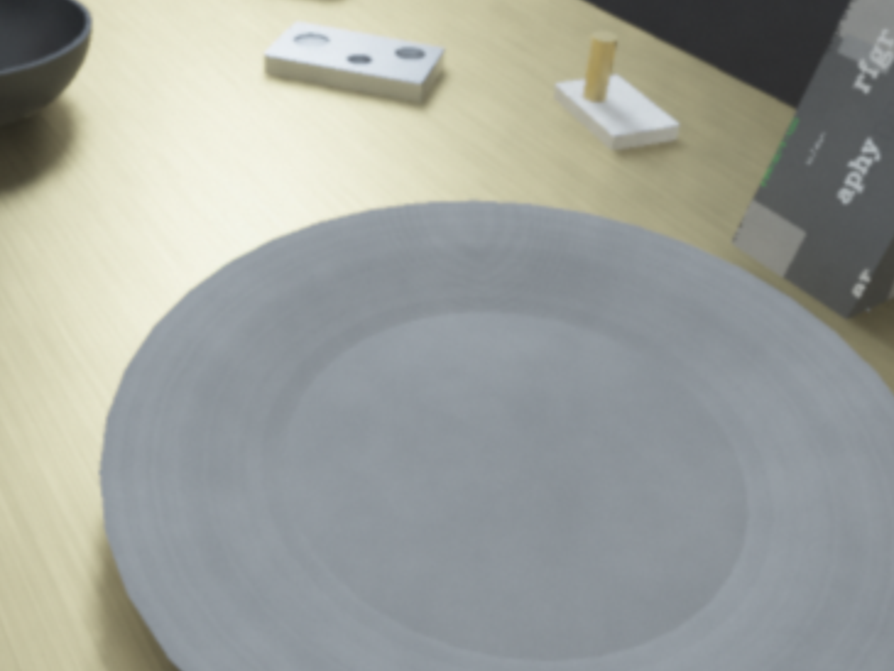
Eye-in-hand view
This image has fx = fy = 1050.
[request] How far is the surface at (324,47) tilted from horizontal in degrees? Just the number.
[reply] 6
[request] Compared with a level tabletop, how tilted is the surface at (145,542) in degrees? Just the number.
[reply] 18
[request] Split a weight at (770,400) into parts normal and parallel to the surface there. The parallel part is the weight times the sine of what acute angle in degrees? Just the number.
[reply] 17
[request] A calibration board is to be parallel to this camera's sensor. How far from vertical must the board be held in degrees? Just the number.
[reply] 40
